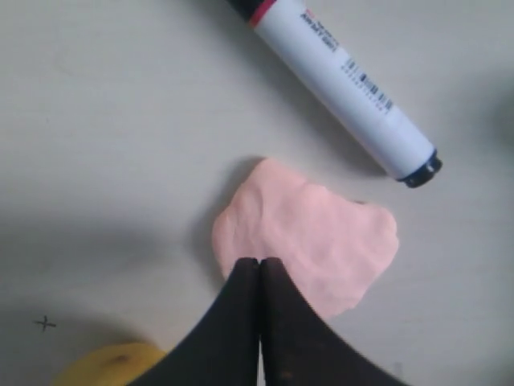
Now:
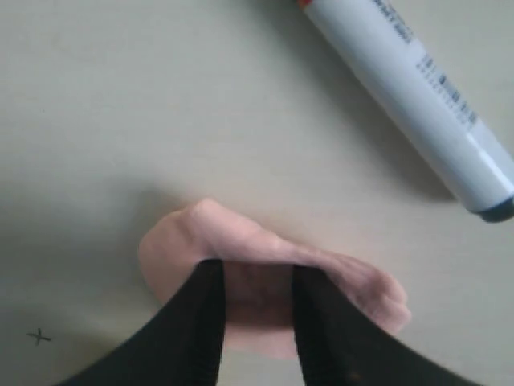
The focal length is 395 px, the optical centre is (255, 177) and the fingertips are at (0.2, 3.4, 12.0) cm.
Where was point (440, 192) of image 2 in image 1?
[375, 168]
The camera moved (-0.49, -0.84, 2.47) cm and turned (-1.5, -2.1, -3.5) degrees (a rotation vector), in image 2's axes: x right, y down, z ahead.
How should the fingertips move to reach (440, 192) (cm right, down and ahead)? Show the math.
Match in image 1: (375, 168)
Lens distortion: small
Without the rotation = (375, 168) rotated by (1.5, 2.1, 3.5) degrees = (392, 165)
Disparity in x = 392 - 440 = -48 px
Pixels from centre = 392 - 255 = 137 px
Depth = (focal length · move right - pixels from centre · move ahead) / disparity = (395 · (-0.49) - 137 · 2.47) / (-48) = (-193.55 - 338.39) / (-48) = -531.94 / (-48) = 11.1 cm
Right of the camera = (x - centre x) · depth / focal length = (440 - 255) · 11.1 / 395 = 5.2 cm
Down from the camera = (y - centre y) · depth / focal length = (192 - 177) · 11.1 / 395 = 0.4 cm
Offset = (right, down, depth) - fingertips = (5.2, 0.4, 11.1) - (0.2, 3.4, 12.0) = (5.0, -3.0, -0.9) cm
Between the fingers? no
